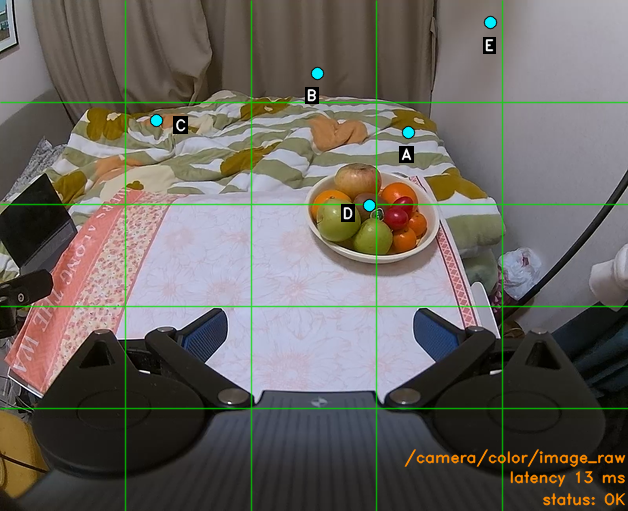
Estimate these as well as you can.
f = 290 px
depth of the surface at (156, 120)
103 cm
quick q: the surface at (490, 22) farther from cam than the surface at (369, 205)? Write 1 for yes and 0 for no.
1
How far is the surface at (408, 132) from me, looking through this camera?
103 cm
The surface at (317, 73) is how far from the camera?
133 cm
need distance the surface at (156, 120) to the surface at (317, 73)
82 cm
